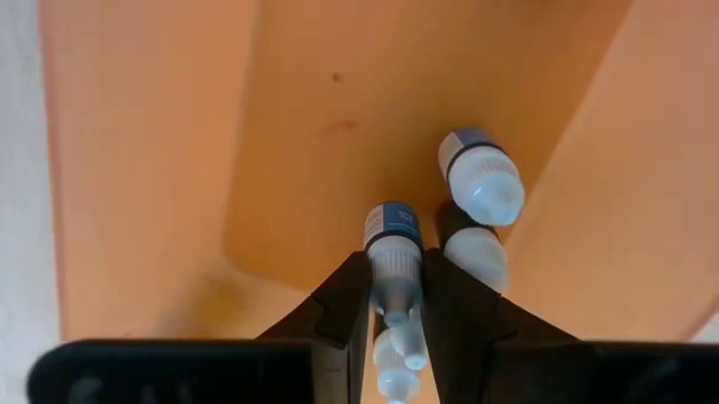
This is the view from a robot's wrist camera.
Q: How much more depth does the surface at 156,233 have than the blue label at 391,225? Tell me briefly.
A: 4.1 centimeters behind.
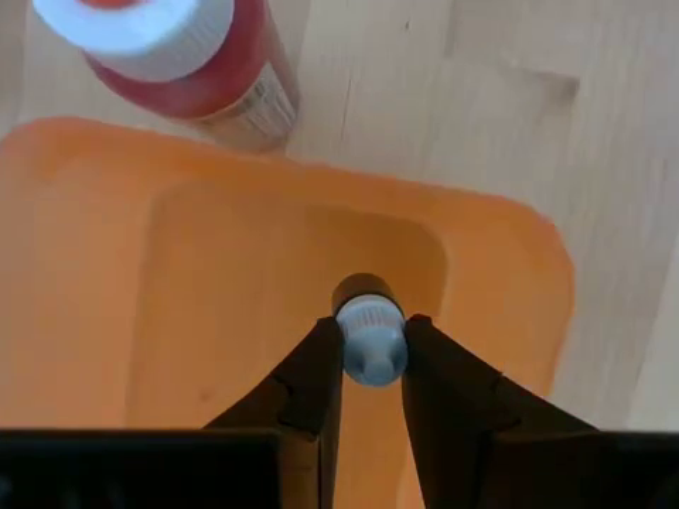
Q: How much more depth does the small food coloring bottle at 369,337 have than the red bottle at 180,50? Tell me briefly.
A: 2.4 centimeters behind.
